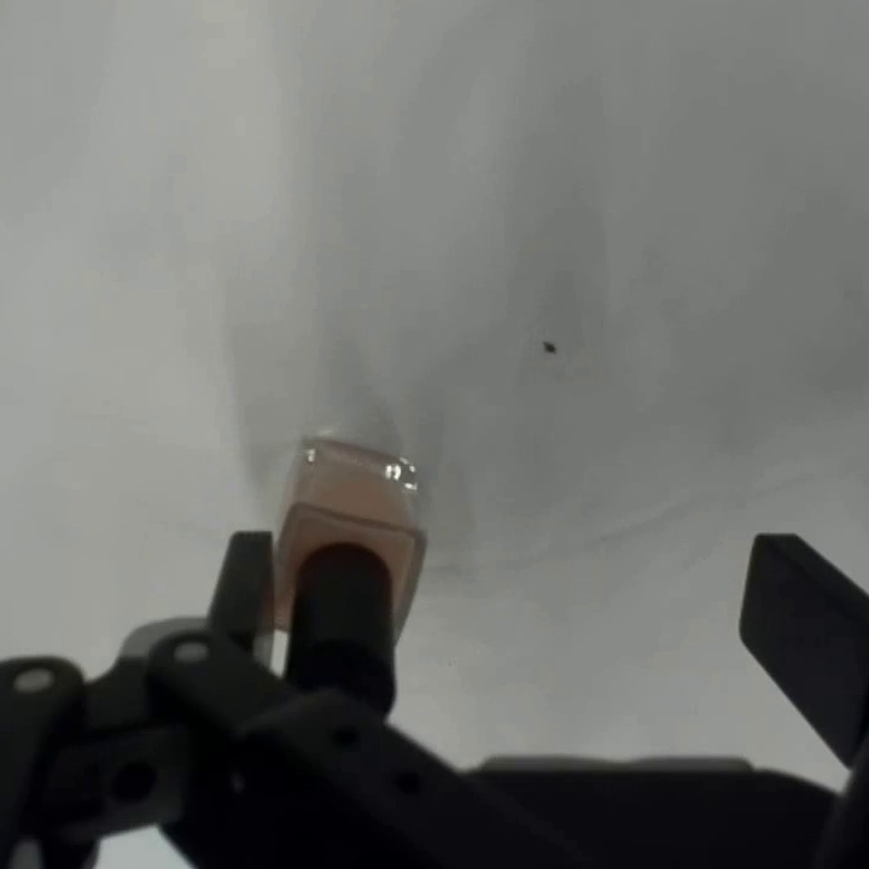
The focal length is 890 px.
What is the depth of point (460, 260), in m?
0.191
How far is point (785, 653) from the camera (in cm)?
14.6
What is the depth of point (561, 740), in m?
0.228
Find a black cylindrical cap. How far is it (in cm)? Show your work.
Position in the image: (344, 629)
Edges: (292, 621), (392, 632)
Size in pixels = sqrt((392 - 292)^2 + (632 - 621)^2) = 101 px
Actual size ≈ 1.6 cm
Distance from the camera = focal length * actual size / size in pixels = 890 * 1.6 / 101 = 14.1 cm
